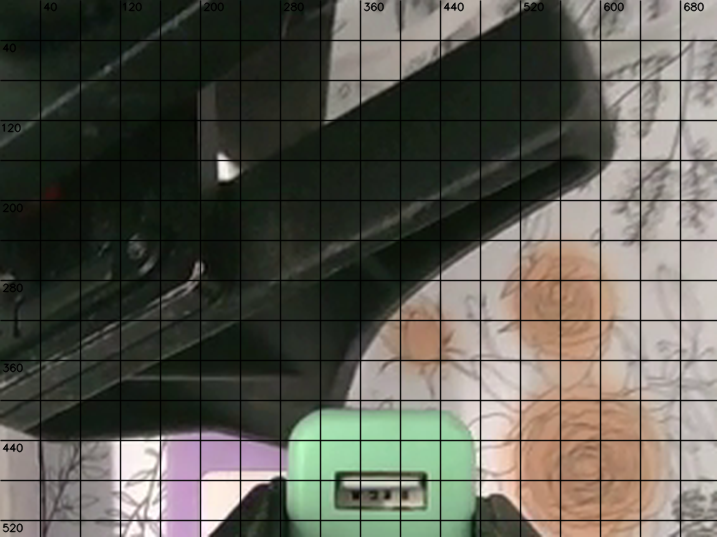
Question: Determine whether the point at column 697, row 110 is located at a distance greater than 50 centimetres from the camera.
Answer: Nope.

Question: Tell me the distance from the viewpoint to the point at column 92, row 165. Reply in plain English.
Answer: Maybe 15.1 centimetres.

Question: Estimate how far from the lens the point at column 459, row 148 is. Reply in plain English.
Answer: Close to 11.9 centimetres.

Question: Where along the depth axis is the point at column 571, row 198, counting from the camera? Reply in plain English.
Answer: I'd say 26.4 centimetres.

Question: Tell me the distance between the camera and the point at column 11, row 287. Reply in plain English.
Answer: Its depth is about 14.9 centimetres.

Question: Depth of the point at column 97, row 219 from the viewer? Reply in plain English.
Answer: The camera is 14.5 centimetres from the point at column 97, row 219.

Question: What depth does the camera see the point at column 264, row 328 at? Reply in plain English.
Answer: 16.6 centimetres, roughly.

